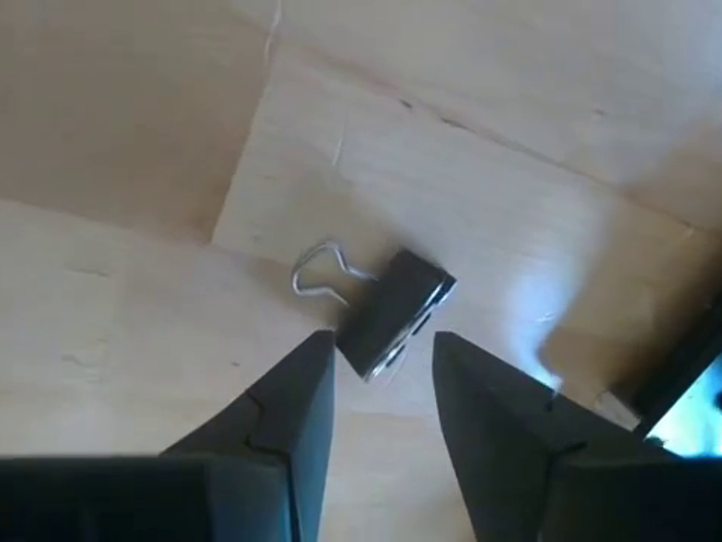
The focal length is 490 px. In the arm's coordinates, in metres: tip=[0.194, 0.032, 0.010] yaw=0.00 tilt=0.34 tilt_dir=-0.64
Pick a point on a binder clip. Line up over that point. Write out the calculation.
Binder clip: pixel (408, 291)
Spot straight below the gripper: (355, 278)
Offset right in the image ≈ 0.012 m
Offset up in the image ≈ 0.000 m
Image right, in the arm's axes = (cos(yaw), sin(yaw)) = (cos(0.00), sin(0.00)) = (1.000, 0.000)
Image up, in the arm's axes = (-sin(yaw), cos(yaw)) = (0.000, 1.000)
Move = offset right × image right + offset up × image up = 0.012 × (1.000, 0.000) + 0.000 × (0.000, 1.000) = (0.012, 0.000) m
New position = tip + move = (0.194, 0.032) + (0.012, 0.000) = (0.206, 0.032) m
Length of the move = √(0.012² + 0.000²) = 0.012 m
Lined up to begin with (within 0.02 m)? 0.012 < 0.02, so yes
